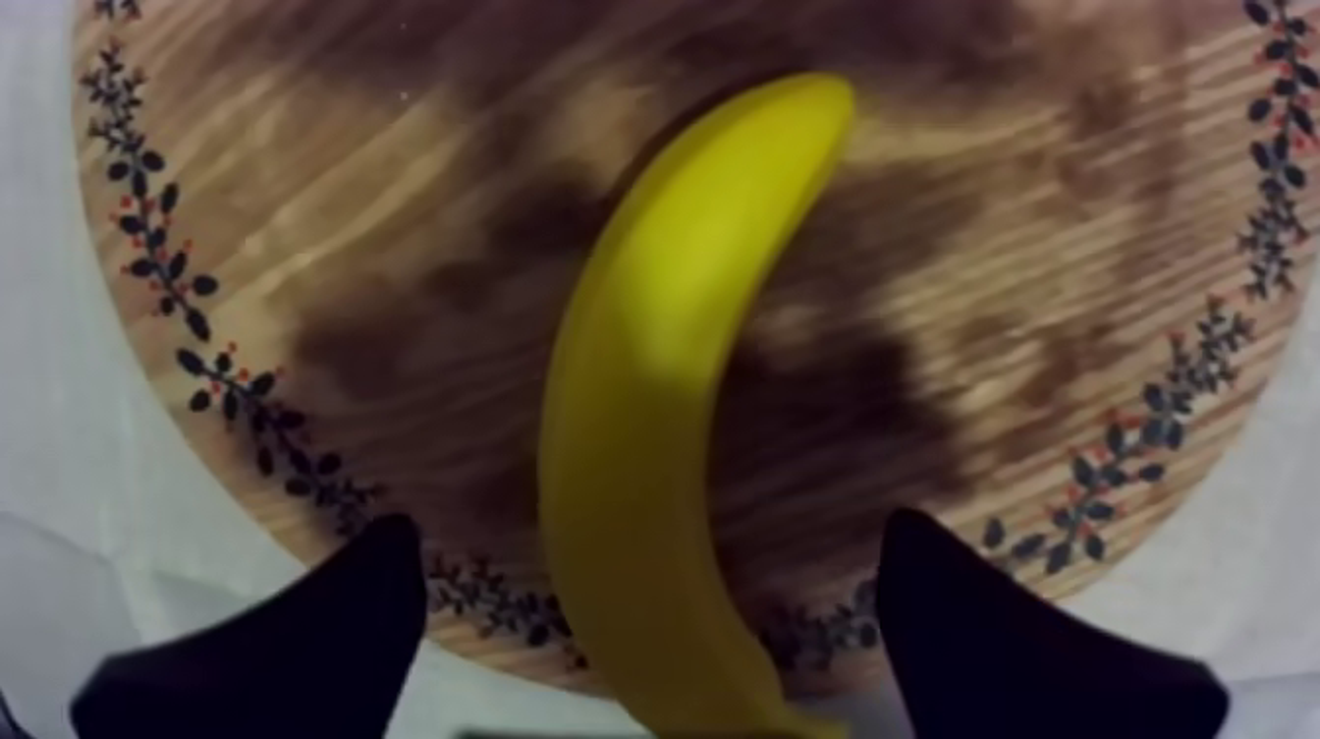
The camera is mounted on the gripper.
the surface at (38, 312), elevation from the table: 0 inches
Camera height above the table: 6 inches
